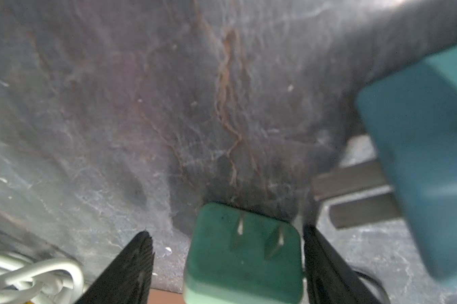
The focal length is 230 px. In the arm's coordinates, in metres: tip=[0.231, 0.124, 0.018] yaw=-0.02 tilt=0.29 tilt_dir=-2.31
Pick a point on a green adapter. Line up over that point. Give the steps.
Green adapter: pixel (243, 261)
Where the gripper would land: (228, 250)
Offset right in the image ≈ 0.007 m
Offset up in the image ≈ 0.009 m, ignoring height (the point only appears below the landing spot because of the viewpoint)
Image right, in the arm's axes = (cos(yaw), sin(yaw)) = (cos(-0.02), sin(-0.02)) = (1.000, -0.020)
Image up, in the arm's axes = (-sin(yaw), cos(yaw)) = (0.020, 1.000)
Move = offset right × image right + offset up × image up = 0.007 × (1.000, -0.020) + 0.009 × (0.020, 1.000) = (0.007, 0.009) m
Target = tip + move = (0.231, 0.124) + (0.007, 0.009) = (0.238, 0.133) m
Length of the move = √(0.007² + 0.009²) = 0.011 m
Already lined up (within 0.02 m)? 0.011 < 0.02, so yes
